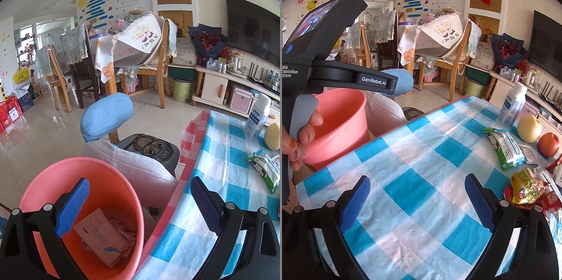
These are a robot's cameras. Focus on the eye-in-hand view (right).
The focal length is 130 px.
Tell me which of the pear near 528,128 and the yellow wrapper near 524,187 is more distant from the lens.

pear

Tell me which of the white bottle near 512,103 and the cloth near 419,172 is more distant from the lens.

white bottle

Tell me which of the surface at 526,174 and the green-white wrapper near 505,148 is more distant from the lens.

green-white wrapper near 505,148

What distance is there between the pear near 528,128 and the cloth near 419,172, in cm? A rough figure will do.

31

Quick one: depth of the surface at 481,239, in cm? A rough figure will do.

13

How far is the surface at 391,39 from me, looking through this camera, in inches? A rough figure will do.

37

